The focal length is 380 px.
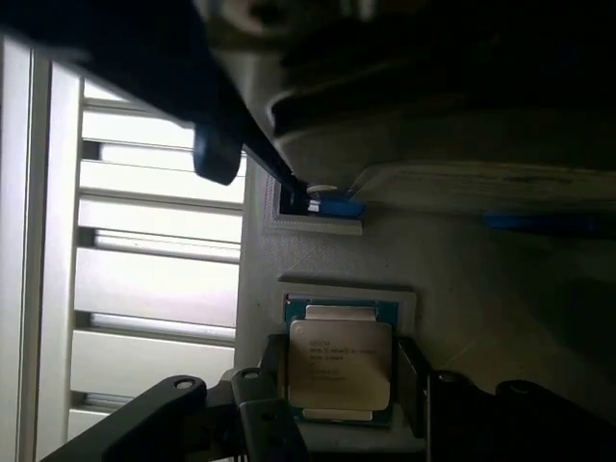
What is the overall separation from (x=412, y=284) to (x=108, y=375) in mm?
148

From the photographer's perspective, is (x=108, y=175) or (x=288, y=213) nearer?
(x=288, y=213)

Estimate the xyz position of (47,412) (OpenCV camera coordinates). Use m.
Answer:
(-0.125, 0.085, 0.181)

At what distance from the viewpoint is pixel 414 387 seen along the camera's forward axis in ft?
0.395

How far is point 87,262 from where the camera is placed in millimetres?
175

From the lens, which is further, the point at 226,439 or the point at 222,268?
the point at 222,268

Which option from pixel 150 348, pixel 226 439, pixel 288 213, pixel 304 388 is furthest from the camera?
pixel 150 348

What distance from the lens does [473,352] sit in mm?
165

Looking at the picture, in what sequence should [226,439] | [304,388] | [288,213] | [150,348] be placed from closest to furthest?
[226,439]
[288,213]
[304,388]
[150,348]

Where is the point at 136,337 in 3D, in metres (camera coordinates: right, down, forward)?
(-0.080, 0.048, 0.177)

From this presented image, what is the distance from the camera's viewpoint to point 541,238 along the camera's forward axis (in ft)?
0.527

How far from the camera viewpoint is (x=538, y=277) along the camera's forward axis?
0.531 ft

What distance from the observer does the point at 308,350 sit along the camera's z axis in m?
0.153

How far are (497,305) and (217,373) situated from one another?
130 millimetres

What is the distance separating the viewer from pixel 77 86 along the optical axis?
16.8 cm

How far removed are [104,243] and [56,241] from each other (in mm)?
22

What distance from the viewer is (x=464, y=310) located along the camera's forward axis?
16.4cm

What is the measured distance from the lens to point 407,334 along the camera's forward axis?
0.511ft

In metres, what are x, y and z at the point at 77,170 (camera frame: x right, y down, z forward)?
(-0.105, -0.030, 0.172)

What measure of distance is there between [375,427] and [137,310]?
119 mm

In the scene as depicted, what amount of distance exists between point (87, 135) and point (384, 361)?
16.4 cm

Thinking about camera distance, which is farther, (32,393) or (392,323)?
(32,393)

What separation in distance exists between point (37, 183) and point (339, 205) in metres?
0.140
